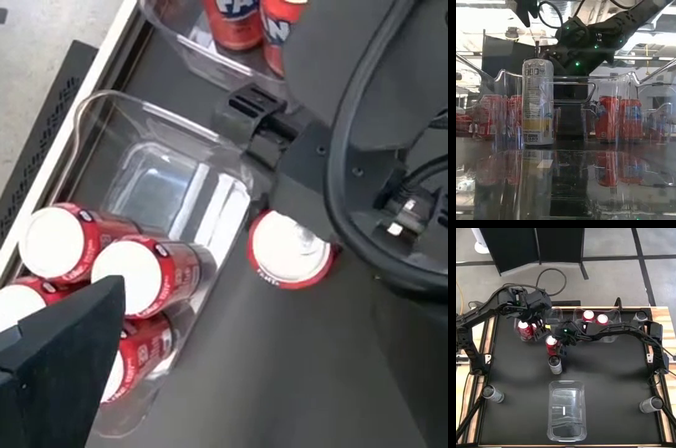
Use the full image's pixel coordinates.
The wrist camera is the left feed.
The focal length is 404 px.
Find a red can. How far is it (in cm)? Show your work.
Pixel: (290, 248)
Endpoints: (249, 232), (324, 276)
Span in pixels = √((324 − 249)² + (276 − 232)²) = 87 px
Real span ≈ 6.2 cm
Depth = focal length × real span ÷ span in pixels = 404 × 6.2 ÷ 87 = 28.8 cm
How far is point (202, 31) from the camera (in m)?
0.438
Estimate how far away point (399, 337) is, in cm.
9.2
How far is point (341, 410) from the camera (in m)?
0.392
